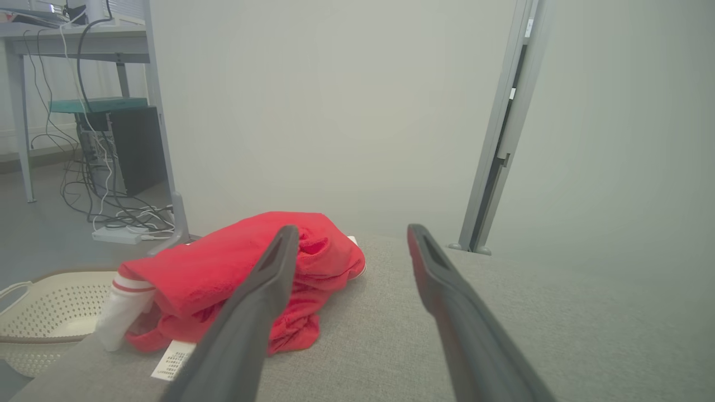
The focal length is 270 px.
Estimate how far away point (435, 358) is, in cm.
25.7
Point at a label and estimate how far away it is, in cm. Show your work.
Pixel: (174, 359)
Edge pixels: (161, 379), (184, 342)
Size in the image = √((184 - 161)² + (379 - 342)²) = 44 px
Actual size ≈ 3.3 cm
Distance = focal length × actual size / size in the image = 270 × 3.3 / 44 = 20.2 cm
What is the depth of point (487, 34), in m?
0.588
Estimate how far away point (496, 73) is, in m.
0.612
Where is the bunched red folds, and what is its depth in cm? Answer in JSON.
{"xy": [301, 329], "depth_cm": 26.3}
